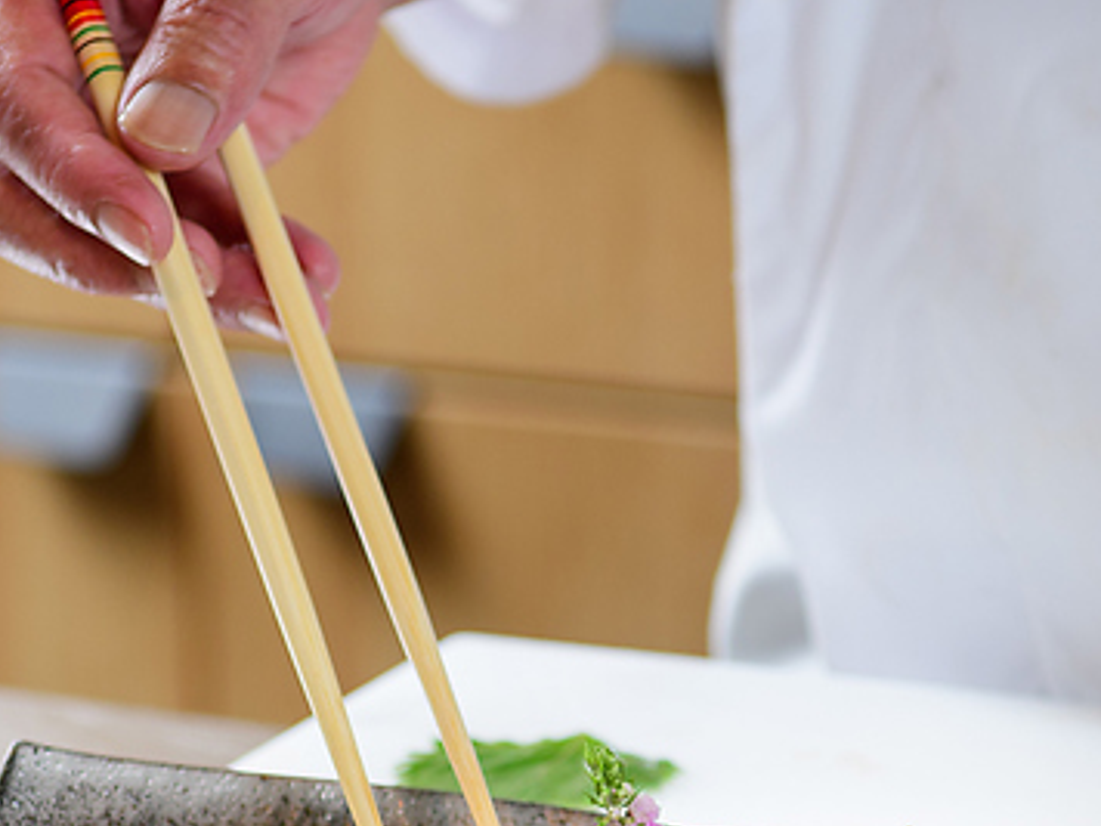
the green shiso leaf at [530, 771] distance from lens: 0.740 meters
